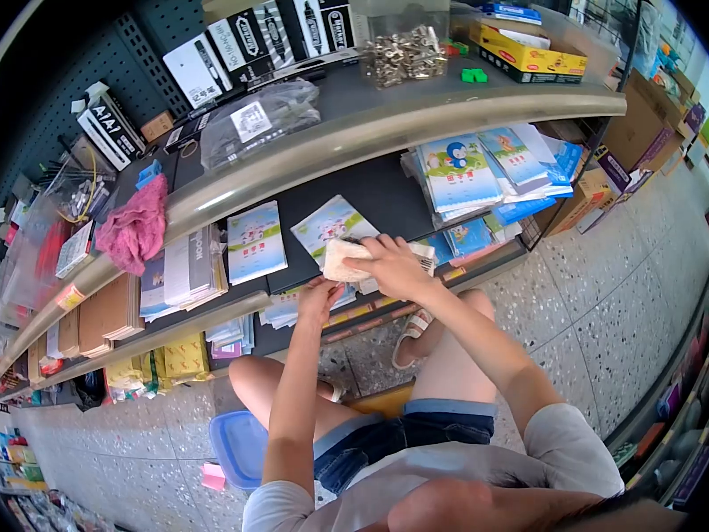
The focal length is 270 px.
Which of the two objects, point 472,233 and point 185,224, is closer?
point 185,224

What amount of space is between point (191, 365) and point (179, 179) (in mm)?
879

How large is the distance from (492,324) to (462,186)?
31.6 centimetres

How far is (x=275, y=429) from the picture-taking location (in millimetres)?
352

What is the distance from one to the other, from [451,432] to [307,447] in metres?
0.30

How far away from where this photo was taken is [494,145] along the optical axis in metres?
0.58

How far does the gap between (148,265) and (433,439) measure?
82.9 cm

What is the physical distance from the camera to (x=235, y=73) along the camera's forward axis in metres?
0.33

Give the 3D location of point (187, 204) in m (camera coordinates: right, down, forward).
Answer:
(-0.197, -0.074, 0.274)

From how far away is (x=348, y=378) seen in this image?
1.02 meters

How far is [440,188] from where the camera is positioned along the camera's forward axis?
0.56 metres

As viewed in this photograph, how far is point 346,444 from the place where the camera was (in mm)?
474

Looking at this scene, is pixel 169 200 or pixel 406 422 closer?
pixel 169 200

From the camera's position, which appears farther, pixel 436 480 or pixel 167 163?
pixel 167 163

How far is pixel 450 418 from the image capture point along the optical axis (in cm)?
47.9

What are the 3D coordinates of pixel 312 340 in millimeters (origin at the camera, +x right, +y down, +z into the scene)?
(-74, 131, 461)

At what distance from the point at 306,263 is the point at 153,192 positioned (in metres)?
0.37

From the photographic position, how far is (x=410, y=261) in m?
0.43

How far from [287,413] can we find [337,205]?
44.6cm

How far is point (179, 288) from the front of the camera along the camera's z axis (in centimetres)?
51.7

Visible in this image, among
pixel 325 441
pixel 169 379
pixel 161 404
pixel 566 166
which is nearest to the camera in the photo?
pixel 325 441

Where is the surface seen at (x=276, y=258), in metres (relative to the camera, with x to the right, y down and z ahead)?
(-0.172, -0.016, 0.585)

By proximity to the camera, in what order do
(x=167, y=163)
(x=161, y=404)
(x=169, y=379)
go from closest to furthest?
(x=167, y=163) < (x=169, y=379) < (x=161, y=404)
